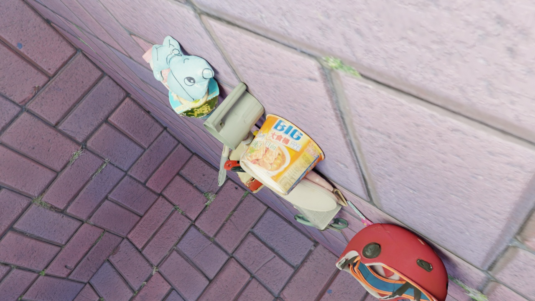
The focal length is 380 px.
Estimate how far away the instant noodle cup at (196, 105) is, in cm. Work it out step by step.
Opposite edges: (169, 98), (218, 98)
True size: about 11.5 cm
Apparent size = 218 - 169 = 49 px
Depth = focal length * true size / apparent size = 380 * 11.5 / 49 = 89.2 cm
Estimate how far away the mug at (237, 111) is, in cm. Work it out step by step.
Opposite edges: (254, 96), (216, 138)
True size: about 11.2 cm
Apparent size = sqrt((254 - 216)^2 + (138 - 96)^2) = 57 px
Depth = focal length * true size / apparent size = 380 * 11.2 / 57 = 74.7 cm
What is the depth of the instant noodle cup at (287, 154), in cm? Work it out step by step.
Opposite edges: (265, 117), (324, 157)
True size: about 14.8 cm
Apparent size = sqrt((324 - 265)^2 + (157 - 117)^2) = 71 px
Depth = focal length * true size / apparent size = 380 * 14.8 / 71 = 79.2 cm
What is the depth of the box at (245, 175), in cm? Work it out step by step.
Opposite edges: (233, 150), (261, 188)
True size: about 14.8 cm
Apparent size = sqrt((261 - 233)^2 + (188 - 150)^2) = 47 px
Depth = focal length * true size / apparent size = 380 * 14.8 / 47 = 119.7 cm
